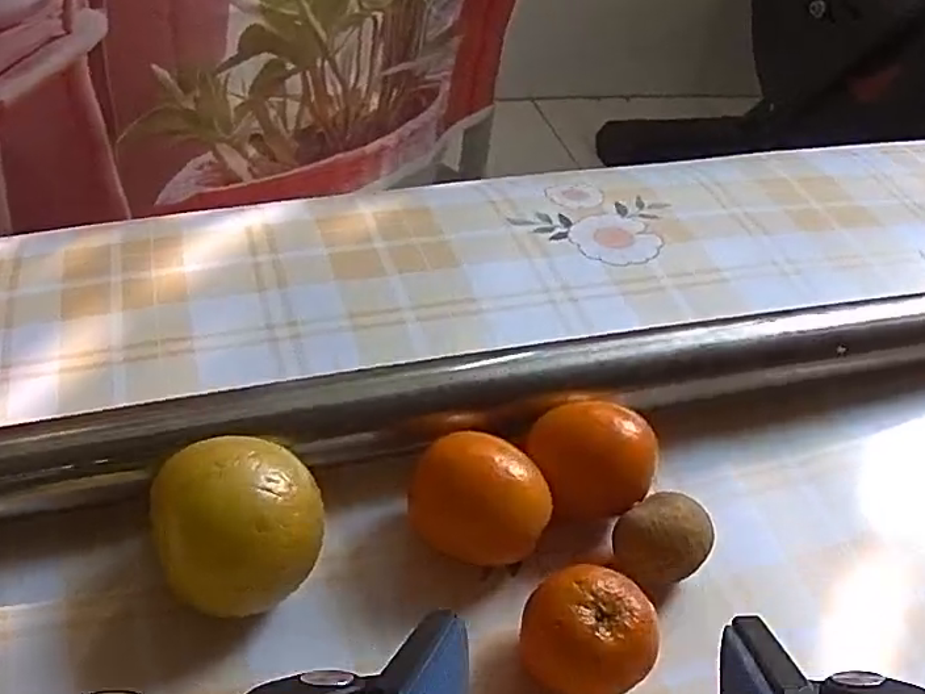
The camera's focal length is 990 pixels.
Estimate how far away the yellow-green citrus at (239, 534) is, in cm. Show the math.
Physical size ~ 4.6 cm
Endpoints: (220, 437), (256, 614)
Size in the image = sqrt((256 - 220)**2 + (614 - 437)**2) = 181 px
Distance from the camera = focal length * physical size / size in the image = 990 * 4.6 / 181 = 25.2 cm
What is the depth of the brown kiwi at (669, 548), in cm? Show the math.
Physical size ~ 2.6 cm
Endpoints: (631, 510), (694, 573)
Size in the image = sqrt((694 - 631)**2 + (573 - 510)**2) = 89 px
Distance from the camera = focal length * physical size / size in the image = 990 * 2.6 / 89 = 28.9 cm
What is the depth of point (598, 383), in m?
0.309
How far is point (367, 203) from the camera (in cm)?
41.1
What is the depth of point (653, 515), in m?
0.276
